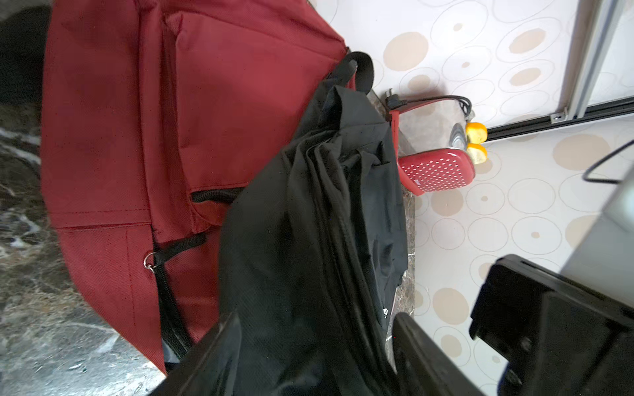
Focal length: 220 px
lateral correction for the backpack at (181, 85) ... left
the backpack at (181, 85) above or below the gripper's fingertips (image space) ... above
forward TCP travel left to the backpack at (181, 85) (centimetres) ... 15.1
